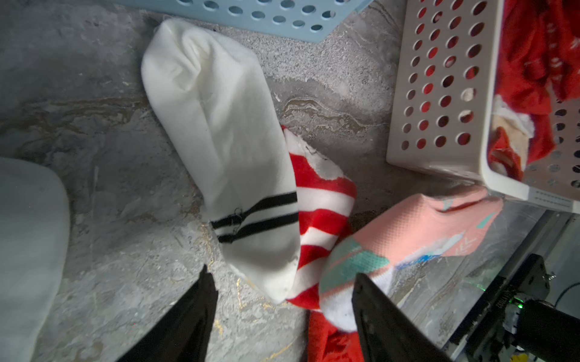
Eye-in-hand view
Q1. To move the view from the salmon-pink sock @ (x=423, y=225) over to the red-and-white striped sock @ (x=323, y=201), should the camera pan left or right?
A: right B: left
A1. B

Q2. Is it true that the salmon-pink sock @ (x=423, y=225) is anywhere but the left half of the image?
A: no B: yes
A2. B

